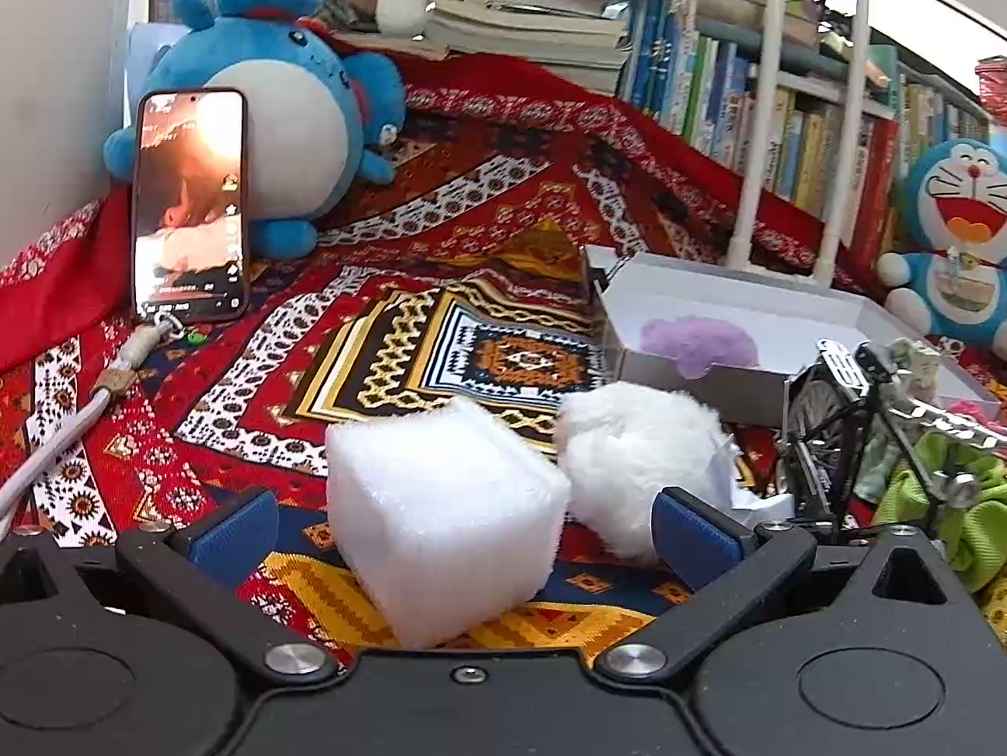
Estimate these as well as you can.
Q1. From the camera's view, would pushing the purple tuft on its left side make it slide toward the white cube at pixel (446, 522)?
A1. no

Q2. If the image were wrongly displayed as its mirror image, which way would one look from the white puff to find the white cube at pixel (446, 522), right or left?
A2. right

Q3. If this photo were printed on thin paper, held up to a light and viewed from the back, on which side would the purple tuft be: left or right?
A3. left

